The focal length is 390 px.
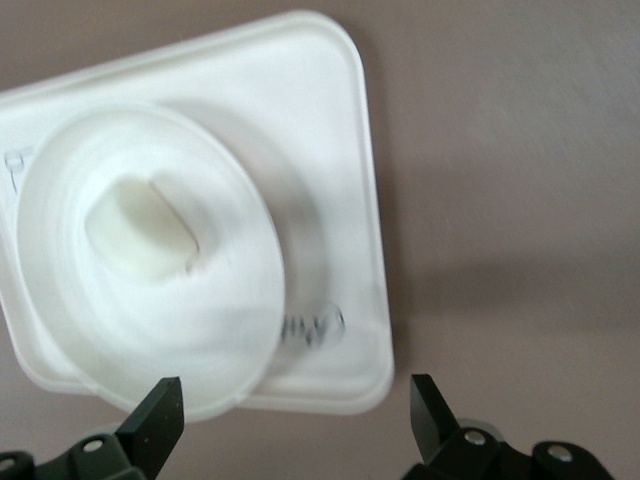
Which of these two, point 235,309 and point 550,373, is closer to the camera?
point 550,373

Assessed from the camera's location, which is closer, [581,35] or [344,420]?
[581,35]

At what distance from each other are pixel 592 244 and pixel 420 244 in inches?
3.27

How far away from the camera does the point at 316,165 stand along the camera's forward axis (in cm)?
21.8

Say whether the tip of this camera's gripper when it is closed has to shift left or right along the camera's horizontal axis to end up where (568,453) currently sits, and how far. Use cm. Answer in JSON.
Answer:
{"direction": "right", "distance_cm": 7.1}

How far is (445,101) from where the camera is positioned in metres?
0.20

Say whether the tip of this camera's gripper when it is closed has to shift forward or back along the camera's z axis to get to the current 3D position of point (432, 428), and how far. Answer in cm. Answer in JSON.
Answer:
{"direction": "back", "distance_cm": 4.6}

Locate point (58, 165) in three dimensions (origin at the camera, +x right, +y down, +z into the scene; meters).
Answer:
(-0.188, -0.054, 0.274)

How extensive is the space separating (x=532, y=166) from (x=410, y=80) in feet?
0.24

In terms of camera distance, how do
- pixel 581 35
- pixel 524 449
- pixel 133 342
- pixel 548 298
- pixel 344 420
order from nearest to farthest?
pixel 581 35 → pixel 548 298 → pixel 524 449 → pixel 344 420 → pixel 133 342

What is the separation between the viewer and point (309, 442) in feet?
0.88

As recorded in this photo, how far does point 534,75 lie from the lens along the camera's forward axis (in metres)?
0.18

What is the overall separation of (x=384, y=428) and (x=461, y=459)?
165 mm

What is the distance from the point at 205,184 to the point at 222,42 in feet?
0.27

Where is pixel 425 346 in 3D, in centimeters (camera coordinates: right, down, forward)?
(6.0, 6.2, 22.7)

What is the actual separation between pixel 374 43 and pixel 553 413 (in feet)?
0.73

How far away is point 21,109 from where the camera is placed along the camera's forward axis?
27.7 centimetres

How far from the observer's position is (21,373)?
0.34 meters

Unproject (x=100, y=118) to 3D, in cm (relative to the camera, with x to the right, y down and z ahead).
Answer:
(-14.8, -8.2, 25.6)

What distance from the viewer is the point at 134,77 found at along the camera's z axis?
24.3 centimetres

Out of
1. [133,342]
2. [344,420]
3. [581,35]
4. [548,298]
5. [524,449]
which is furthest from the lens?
[133,342]

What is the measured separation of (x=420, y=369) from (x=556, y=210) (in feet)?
0.38

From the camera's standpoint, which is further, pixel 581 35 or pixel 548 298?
pixel 548 298

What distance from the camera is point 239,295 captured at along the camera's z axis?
0.823 feet

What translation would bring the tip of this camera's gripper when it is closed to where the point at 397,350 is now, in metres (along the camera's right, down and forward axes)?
(0.056, 0.006, 0.068)

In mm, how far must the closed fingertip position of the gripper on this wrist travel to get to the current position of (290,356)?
86

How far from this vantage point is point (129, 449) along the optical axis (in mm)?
111
